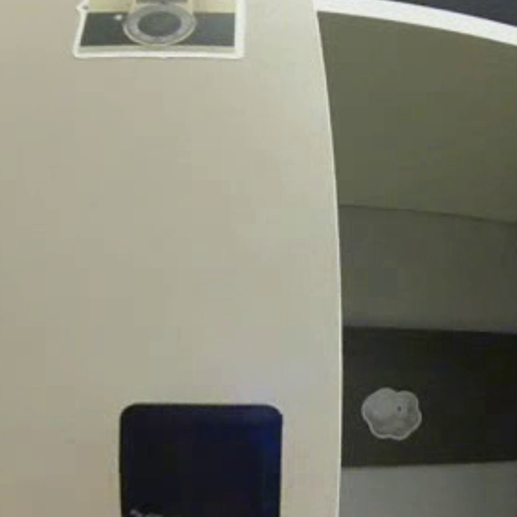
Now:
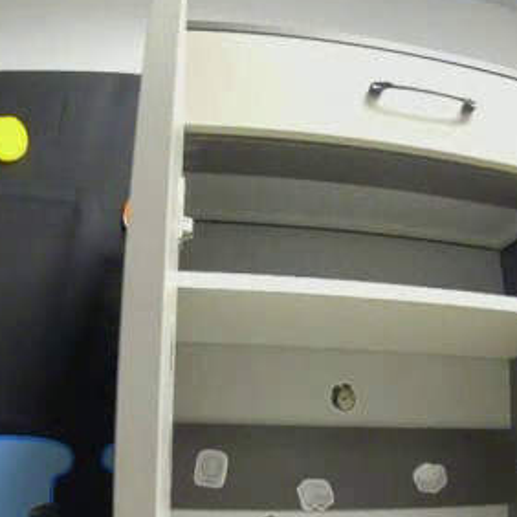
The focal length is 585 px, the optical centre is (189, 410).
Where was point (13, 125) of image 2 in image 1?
out of view
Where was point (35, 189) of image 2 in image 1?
out of view
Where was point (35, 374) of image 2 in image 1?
out of view
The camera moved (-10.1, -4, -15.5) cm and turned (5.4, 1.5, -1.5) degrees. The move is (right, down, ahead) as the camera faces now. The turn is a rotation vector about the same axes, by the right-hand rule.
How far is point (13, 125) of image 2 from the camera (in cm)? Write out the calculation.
Match in image 1: out of view, so can't triangulate
Depth by eye ≈ 74.8 cm
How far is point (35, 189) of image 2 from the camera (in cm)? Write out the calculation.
Match in image 1: out of view, so can't triangulate
Depth by eye ≈ 74.5 cm
